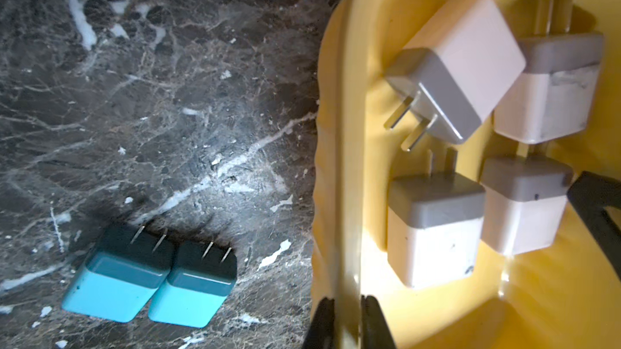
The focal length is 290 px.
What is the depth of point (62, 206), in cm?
16.6
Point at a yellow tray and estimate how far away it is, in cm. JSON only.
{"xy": [520, 336], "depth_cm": 18.6}
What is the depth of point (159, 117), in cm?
16.4
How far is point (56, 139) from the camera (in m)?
0.153
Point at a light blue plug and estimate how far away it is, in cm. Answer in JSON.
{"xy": [198, 286], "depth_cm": 18.4}
